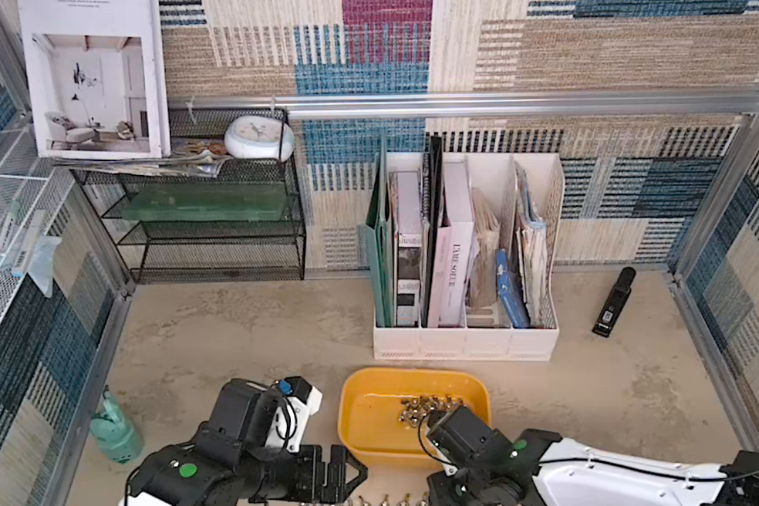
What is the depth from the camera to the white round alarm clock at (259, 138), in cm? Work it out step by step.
Opposite edges: (226, 138), (292, 138)
Actual size ≈ 10.1 cm
Apparent size = 292 - 226 = 66 px
Focal length ≈ 590 px
Distance = focal length × actual size / apparent size = 590 × 10.1 / 66 = 90.3 cm
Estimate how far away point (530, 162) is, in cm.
104.1
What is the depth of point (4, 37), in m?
0.85
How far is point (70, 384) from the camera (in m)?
1.08
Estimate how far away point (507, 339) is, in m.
1.05
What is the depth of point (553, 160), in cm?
103.5
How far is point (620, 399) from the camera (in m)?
1.05
